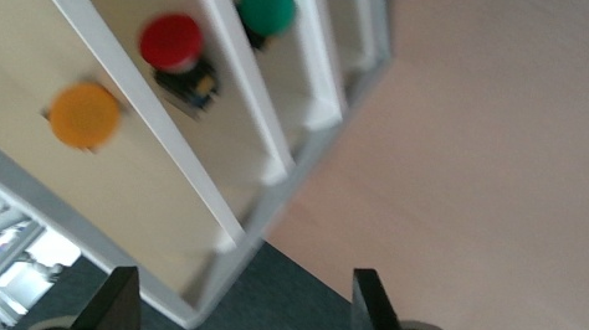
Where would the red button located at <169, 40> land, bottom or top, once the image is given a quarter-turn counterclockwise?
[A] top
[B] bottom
[B]
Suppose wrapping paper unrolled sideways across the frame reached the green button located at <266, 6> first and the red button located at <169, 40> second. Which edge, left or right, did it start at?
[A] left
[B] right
[B]
